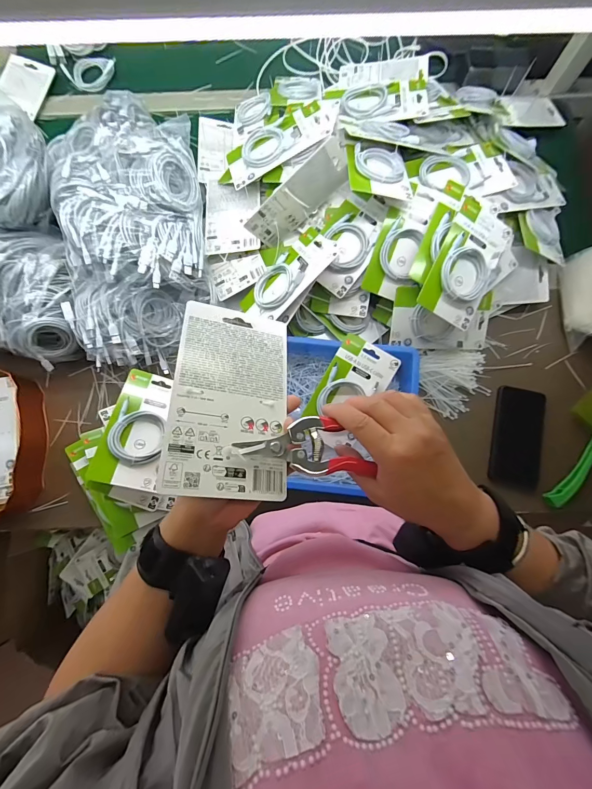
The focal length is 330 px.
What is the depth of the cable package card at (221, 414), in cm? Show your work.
Edges: (228, 308), (220, 498)
Real size parallel to the image plane ≈ 16.7 cm
Size in pixels = √((228 − 220)² + (498 − 308)²) = 190 px
Distance = focal length × real size / size in pixels = 330 × 16.7 / 190 = 29.0 cm
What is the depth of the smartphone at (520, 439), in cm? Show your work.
Edges: (522, 388), (511, 489)
Real size parallel to the image plane ≈ 17.6 cm
Size in pixels = √((522 − 511)² + (489 − 388)²) = 102 px
Distance = focal length × real size / size in pixels = 330 × 17.6 / 102 = 56.9 cm
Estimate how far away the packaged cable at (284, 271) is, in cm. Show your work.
Edges: (320, 234), (259, 316)
Real size parallel to the image plane ≈ 16.8 cm
Size in pixels = √((320 − 259)² + (316 − 234)²) = 102 px
Distance = focal length × real size / size in pixels = 330 × 16.8 / 102 = 54.4 cm
